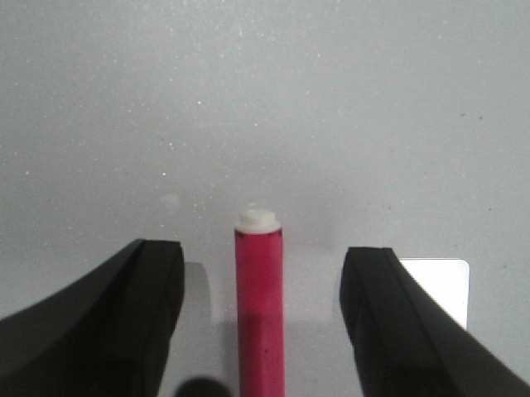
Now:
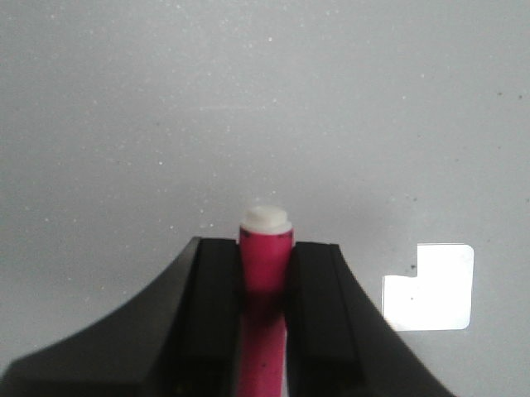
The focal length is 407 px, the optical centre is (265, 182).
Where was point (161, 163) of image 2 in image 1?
[164, 174]
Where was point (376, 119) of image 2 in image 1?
[355, 137]
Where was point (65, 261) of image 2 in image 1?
[74, 262]
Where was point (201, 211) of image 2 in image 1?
[199, 217]
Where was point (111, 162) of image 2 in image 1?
[119, 173]
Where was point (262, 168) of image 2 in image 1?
[254, 179]
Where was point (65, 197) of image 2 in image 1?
[76, 203]
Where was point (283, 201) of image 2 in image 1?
[273, 209]
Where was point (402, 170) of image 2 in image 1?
[378, 182]
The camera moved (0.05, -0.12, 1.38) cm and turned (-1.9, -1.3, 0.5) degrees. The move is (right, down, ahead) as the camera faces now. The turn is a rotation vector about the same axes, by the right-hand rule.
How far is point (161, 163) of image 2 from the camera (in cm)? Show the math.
Same point in image 1: (164, 174)
Lens distortion: small
Corrected for the turn = (164, 174) rotated by (1.9, 1.3, -0.5) degrees = (174, 161)
Parallax in x = 174 - 161 = 13 px
Pixels from centre = 174 - 265 = -91 px
Depth = (focal length · move right - pixels from centre · move ahead) / parallax = (407 · 0.05 - (-91) · 1.38) / 13 = (20.35 - (-125.58)) / 13 = 145.93 / 13 = 11.2 cm
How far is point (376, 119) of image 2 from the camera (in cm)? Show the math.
Same point in image 1: (355, 137)
Lens distortion: small
Corrected for the turn = (355, 137) rotated by (1.9, 1.3, -0.5) degrees = (365, 122)
Parallax in x = 365 - 376 = -11 px
Pixels from centre = 365 - 265 = 100 px
Depth = (focal length · move right - pixels from centre · move ahead) / parallax = (407 · 0.05 - 100 · 1.38) / (-11) = (20.35 - 138) / (-11) = -117.65 / (-11) = 10.7 cm
